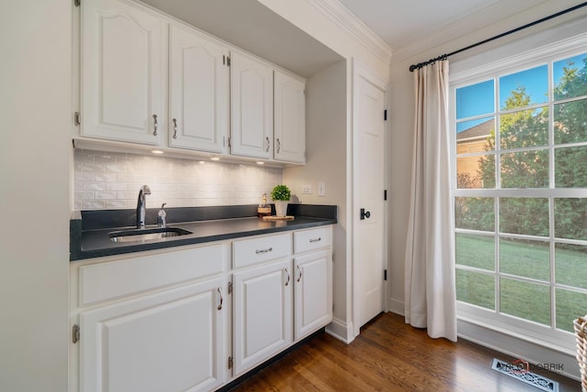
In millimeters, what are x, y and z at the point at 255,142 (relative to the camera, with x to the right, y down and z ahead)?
(-298, -422, 1875)

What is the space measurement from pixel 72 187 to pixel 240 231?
94 cm

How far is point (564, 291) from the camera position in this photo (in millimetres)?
1628

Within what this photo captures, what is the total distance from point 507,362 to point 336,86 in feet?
7.93

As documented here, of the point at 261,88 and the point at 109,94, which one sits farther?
the point at 261,88

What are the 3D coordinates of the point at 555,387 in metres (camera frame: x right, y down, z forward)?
(1.57, 1.15, 1.43)

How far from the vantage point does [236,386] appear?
1462 millimetres

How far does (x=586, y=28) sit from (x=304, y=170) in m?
2.05

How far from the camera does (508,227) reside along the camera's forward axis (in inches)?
72.6

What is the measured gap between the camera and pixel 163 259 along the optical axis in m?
1.13

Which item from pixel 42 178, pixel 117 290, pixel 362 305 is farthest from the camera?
pixel 362 305

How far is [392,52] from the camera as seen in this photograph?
240 centimetres

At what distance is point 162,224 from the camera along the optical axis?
65.4 inches

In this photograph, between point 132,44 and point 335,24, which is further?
point 335,24

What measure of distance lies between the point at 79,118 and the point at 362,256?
217 cm

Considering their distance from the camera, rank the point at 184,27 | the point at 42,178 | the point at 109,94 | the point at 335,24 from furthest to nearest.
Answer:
the point at 335,24 > the point at 184,27 > the point at 109,94 > the point at 42,178

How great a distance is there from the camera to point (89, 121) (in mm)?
1195

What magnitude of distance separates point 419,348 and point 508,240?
108cm

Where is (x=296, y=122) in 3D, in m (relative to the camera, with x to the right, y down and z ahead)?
(0.03, -0.66, 2.17)

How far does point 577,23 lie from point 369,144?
143 cm

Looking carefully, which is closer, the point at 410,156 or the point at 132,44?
the point at 132,44

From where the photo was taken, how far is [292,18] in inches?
59.7

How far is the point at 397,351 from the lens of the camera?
180 centimetres
